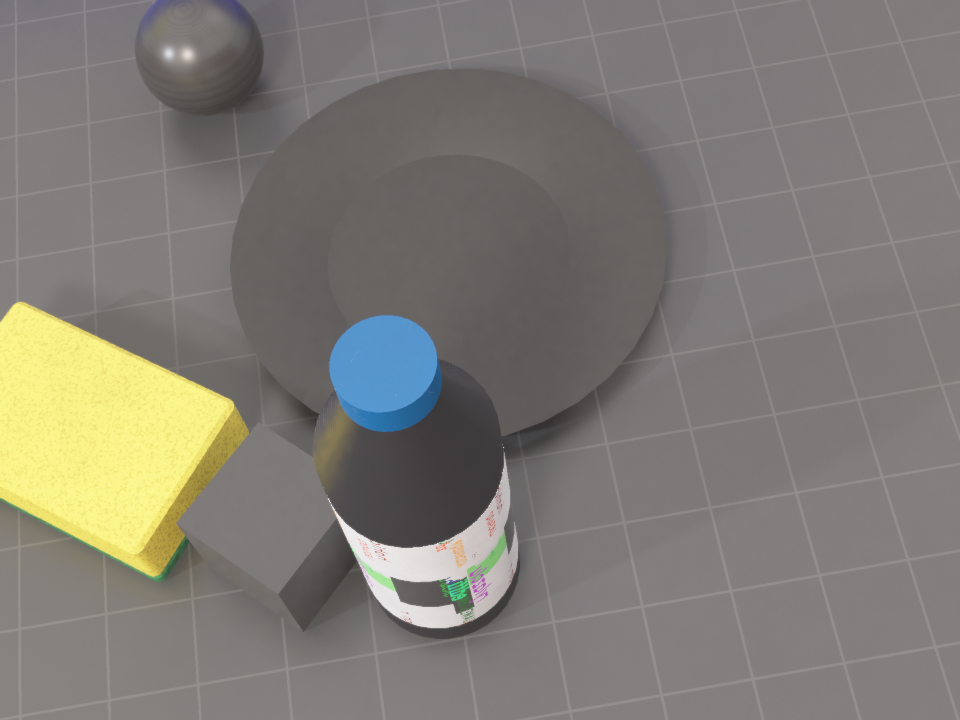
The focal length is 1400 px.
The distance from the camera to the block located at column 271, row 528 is 19.8 in.
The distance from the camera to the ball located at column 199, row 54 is 23.7 in.
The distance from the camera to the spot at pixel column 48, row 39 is 26.6 in.
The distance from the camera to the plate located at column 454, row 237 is 23.8 in.
